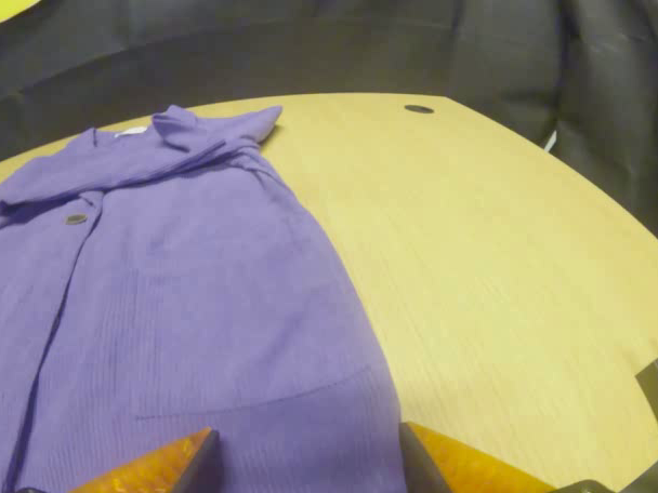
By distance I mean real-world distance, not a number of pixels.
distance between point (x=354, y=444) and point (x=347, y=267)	5 in
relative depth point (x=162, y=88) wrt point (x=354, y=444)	18 in
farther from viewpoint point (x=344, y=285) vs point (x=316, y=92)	point (x=316, y=92)
